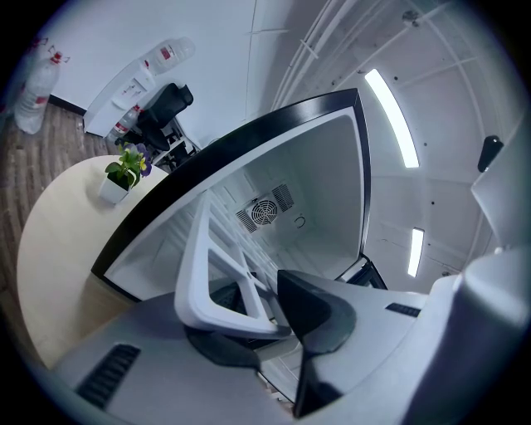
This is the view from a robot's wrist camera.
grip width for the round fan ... 8 cm
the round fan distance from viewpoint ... 37 cm
